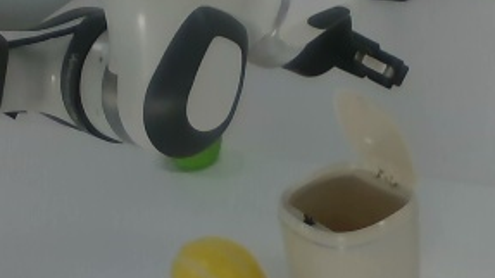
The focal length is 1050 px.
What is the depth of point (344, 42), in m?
0.877
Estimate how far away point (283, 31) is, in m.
0.812
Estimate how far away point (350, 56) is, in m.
0.890
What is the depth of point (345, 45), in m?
0.880
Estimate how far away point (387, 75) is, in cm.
89.8
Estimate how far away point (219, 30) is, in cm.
75.3
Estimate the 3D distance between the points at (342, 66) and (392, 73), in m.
0.046
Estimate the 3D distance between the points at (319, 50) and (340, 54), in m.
0.025
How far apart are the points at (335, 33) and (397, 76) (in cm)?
13.5
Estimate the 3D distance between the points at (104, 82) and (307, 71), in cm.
19.7
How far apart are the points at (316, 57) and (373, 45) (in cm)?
8.7
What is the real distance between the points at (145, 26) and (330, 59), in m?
0.201
